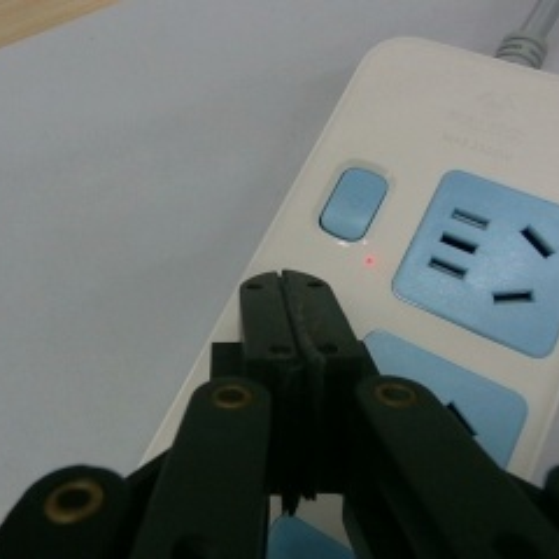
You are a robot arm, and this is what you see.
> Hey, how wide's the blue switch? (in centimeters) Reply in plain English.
The true width of the blue switch is 1.1 cm.
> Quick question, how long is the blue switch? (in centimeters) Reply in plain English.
Along its longest axis, the blue switch measures 1.8 cm.
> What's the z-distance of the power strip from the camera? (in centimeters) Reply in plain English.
The camera's distance to the power strip comes out to 11.0 cm.
